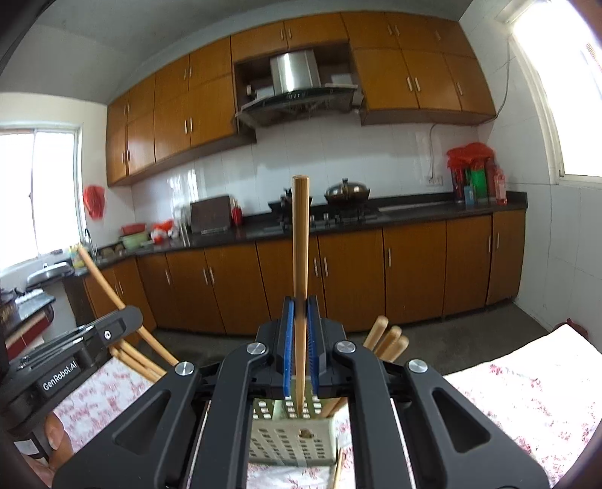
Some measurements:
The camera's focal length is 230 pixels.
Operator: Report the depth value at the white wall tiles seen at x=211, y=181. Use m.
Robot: 1.98 meters
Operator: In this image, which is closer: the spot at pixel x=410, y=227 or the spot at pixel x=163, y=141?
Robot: the spot at pixel x=410, y=227
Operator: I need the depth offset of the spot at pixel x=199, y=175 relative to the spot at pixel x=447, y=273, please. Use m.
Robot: 0.73 meters
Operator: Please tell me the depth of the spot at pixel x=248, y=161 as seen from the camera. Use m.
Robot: 1.89 meters
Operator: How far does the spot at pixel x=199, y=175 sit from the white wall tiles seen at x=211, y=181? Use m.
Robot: 0.15 meters
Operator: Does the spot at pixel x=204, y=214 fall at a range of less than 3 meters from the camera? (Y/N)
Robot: Y
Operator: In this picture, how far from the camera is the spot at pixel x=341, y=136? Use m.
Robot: 1.73 meters
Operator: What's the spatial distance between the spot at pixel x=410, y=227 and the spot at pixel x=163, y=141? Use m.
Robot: 1.98 meters
